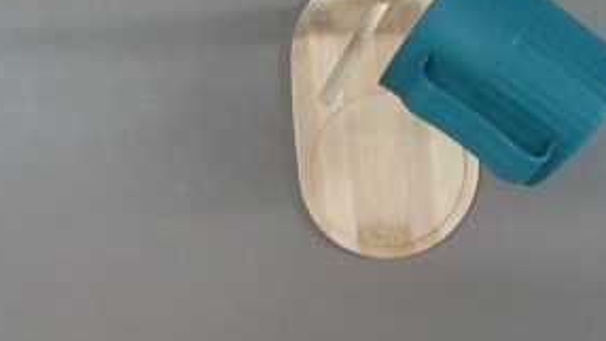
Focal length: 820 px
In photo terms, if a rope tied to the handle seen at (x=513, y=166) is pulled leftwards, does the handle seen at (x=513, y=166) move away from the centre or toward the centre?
toward the centre
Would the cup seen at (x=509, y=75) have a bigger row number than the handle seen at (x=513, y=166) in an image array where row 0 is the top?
no
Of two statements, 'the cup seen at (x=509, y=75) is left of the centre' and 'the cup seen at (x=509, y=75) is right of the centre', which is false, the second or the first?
the first
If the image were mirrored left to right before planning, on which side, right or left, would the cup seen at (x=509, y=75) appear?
left
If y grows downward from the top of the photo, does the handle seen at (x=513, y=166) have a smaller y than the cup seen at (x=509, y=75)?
no
